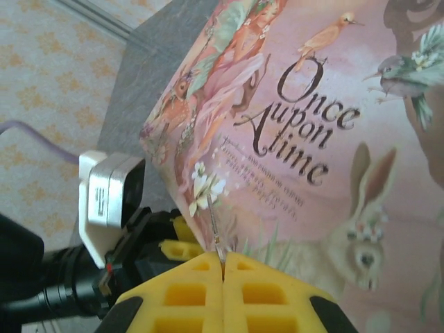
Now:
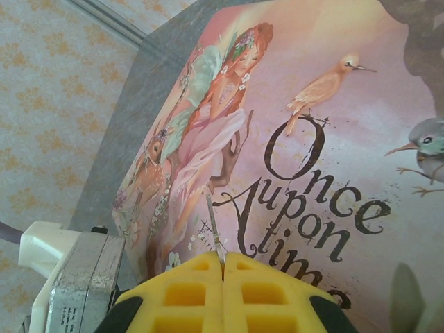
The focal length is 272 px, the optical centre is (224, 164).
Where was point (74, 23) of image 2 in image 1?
[63, 22]
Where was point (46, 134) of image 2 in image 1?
[47, 129]
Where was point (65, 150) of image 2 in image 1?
[66, 144]
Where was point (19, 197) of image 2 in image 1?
[29, 190]
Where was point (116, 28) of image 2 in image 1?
[104, 24]
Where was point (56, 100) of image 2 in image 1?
[53, 97]
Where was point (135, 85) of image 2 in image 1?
[128, 77]
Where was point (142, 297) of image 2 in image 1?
on the gripper
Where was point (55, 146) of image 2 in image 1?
[56, 140]
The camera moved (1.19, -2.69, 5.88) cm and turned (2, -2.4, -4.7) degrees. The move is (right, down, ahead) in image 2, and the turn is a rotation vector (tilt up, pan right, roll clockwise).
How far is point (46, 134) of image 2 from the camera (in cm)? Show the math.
In image 1: (47, 129)
Lens distortion: small
With the camera's turn undone = (47, 129) rotated by (-2, 2.4, 4.7) degrees = (66, 126)
Shift in x = 66 - 46 = 20 px
Pixels from centre = 66 - 224 = -158 px
Depth = (focal length * move right - pixels from centre * move ahead) / shift = (272 * 1.19 - (-158) * 5.88) / 20 = (323.68 - (-929.04)) / 20 = 1252.72 / 20 = 62.6 cm
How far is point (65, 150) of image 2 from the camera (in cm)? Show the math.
In image 1: (66, 144)
Lens distortion: small
With the camera's turn undone = (66, 144) rotated by (-2, 2.4, 4.7) degrees = (83, 142)
Shift in x = 83 - 65 = 18 px
Pixels from centre = 83 - 224 = -141 px
Depth = (focal length * move right - pixels from centre * move ahead) / shift = (272 * 1.19 - (-141) * 5.88) / 18 = (323.68 - (-829.08)) / 18 = 1152.76 / 18 = 64.0 cm
